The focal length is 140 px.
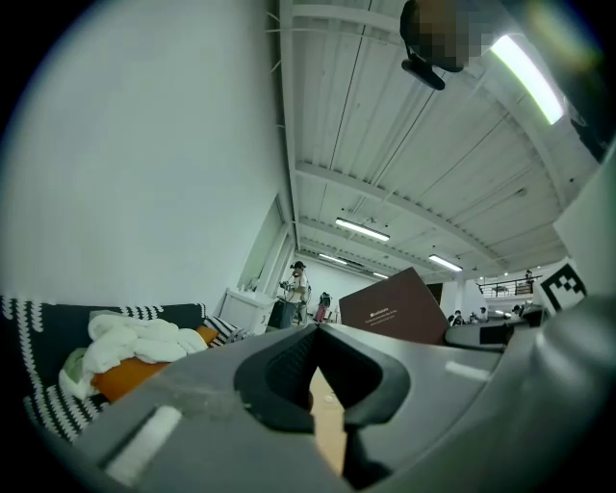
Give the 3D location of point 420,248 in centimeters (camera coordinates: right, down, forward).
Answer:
(265.4, -5.5, 320.8)

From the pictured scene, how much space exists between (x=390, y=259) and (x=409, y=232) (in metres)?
1.471

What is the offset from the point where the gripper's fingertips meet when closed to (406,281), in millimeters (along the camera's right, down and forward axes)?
(159, 2, 126)

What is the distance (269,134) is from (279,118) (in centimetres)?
27.4

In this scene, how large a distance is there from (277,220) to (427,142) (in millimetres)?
3002

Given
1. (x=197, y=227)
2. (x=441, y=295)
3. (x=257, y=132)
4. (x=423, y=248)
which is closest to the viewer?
(x=197, y=227)

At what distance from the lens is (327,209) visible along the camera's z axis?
314.1 cm

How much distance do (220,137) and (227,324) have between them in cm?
145.9

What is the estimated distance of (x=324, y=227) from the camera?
377.8 centimetres

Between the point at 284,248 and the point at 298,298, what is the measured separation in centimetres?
222.0

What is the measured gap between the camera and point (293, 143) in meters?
1.567

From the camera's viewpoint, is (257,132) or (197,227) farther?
(257,132)

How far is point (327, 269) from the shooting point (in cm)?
485.6

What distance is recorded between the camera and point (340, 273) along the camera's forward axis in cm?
479.4

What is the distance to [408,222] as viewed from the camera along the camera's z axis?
2517 mm

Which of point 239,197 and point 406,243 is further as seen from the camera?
point 406,243

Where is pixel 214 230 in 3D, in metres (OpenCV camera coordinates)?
(-0.824, -0.168, 1.049)

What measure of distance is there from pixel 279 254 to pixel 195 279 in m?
3.321

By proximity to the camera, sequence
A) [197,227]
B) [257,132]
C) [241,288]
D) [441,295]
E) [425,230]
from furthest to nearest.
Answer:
1. [441,295]
2. [425,230]
3. [241,288]
4. [257,132]
5. [197,227]

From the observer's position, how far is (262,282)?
3.253m

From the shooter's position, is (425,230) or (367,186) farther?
(425,230)

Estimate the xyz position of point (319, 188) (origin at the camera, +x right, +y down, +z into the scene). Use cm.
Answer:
(8.0, -115.7, 255.0)

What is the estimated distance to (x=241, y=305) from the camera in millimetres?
1488

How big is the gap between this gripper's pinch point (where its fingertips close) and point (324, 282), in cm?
472.9

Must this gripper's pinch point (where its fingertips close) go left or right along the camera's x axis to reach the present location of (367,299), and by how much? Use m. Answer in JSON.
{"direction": "right", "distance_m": 0.091}

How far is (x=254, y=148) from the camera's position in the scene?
45.92 inches

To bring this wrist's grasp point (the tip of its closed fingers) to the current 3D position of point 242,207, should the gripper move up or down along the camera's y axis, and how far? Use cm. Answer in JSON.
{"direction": "up", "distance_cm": 49.9}
